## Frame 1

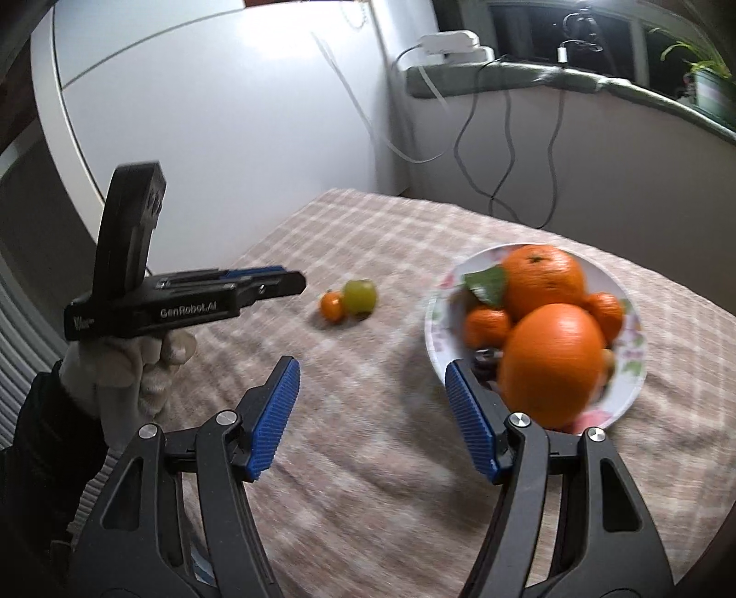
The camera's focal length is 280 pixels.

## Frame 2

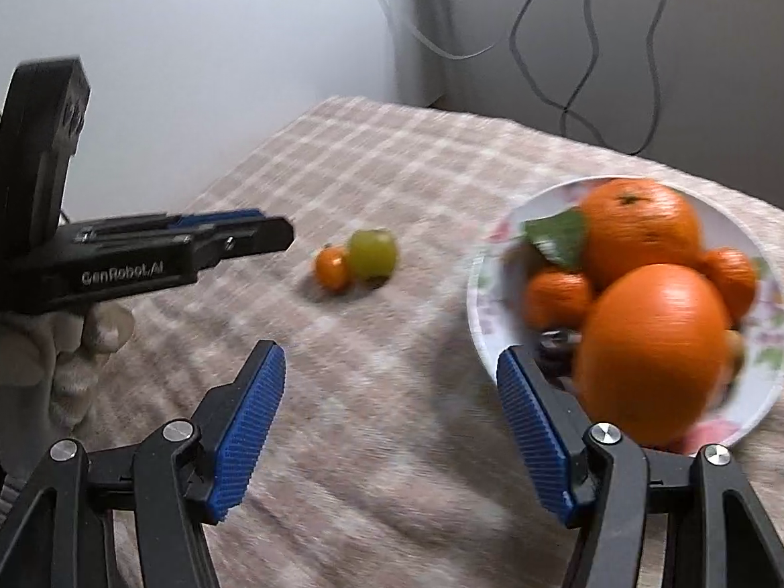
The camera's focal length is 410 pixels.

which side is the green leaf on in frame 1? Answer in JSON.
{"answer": "right"}
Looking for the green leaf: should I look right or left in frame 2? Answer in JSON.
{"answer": "right"}
